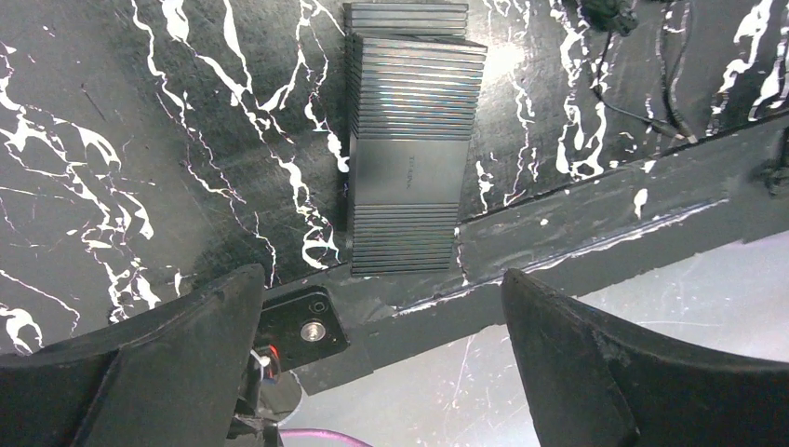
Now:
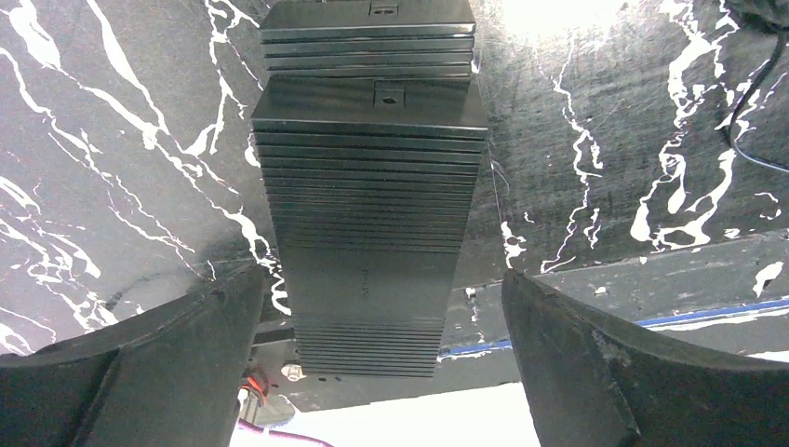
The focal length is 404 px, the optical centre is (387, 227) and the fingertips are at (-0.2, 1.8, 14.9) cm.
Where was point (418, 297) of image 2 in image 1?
[445, 182]
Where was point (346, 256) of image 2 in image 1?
[402, 145]
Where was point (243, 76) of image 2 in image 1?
[315, 49]
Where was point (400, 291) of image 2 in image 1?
[433, 174]
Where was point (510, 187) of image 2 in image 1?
[480, 132]
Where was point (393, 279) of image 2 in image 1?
[430, 165]
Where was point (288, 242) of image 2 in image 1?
[364, 135]
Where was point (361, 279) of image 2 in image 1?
[408, 166]
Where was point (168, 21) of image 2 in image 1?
[272, 9]
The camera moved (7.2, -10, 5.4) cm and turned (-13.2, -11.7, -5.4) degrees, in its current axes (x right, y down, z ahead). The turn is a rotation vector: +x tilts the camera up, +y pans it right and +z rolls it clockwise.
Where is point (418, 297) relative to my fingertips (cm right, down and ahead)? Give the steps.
Same point in image 1: (445, 182)
Lens distortion: small
Corrected for the turn = (445, 182) rotated by (13.2, 11.7, 5.4) degrees = (548, 89)
Shift in y = 89 - 297 = -208 px
Pixels from centre = 89 - 227 = -138 px
Depth = (focal length · move down - pixels from centre · move ahead) / shift = (404 · (-10) - (-138) · 5.4) / (-208) = (-4040 - (-745.2)) / (-208) = -3294.8 / (-208) = 15.8 cm
Right of the camera = (x - centre x) · depth / focal length = (418 - 387) · 15.8 / 404 = 1.2 cm
Down from the camera = (y - centre y) · depth / focal length = (297 - 227) · 15.8 / 404 = 2.7 cm
From the fingertips = (right, down, depth) - fingertips = (1.2, 2.7, 15.8) - (-0.2, 1.8, 14.9) = (1.4, 0.9, 0.9) cm
Between the fingers? maybe
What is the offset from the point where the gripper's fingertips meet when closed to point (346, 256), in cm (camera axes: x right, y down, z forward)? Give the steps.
Same point in image 1: (402, 145)
Lens distortion: small
Corrected for the turn = (402, 145) rotated by (13.2, 11.7, 5.4) degrees = (505, 43)
Shift in y = 43 - 256 = -213 px
Pixels from centre = 43 - 227 = -184 px
Depth = (focal length · move down - pixels from centre · move ahead) / shift = (404 · (-10) - (-184) · 5.4) / (-213) = (-4040 - (-993.6)) / (-213) = -3046.4 / (-213) = 14.3 cm
Right of the camera = (x - centre x) · depth / focal length = (346 - 387) · 14.3 / 404 = -1.5 cm
Down from the camera = (y - centre y) · depth / focal length = (256 - 227) · 14.3 / 404 = 1.0 cm
From the fingertips = (right, down, depth) - fingertips = (-1.5, 1.0, 14.3) - (-0.2, 1.8, 14.9) = (-1.3, -0.8, -0.6) cm
Between the fingers? yes
